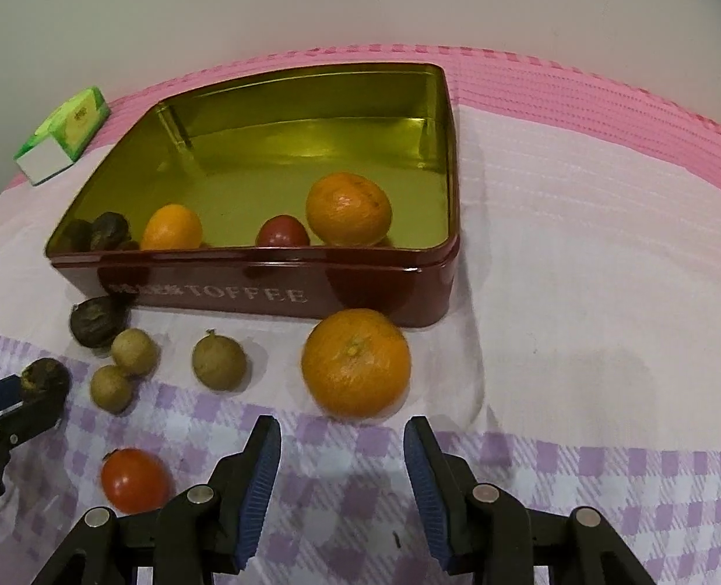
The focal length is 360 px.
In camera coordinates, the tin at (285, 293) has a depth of 15 cm.
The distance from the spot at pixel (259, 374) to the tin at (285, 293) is 4 cm.
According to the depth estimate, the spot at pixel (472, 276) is 17 cm from the camera.
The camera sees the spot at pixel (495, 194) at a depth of 20 cm.
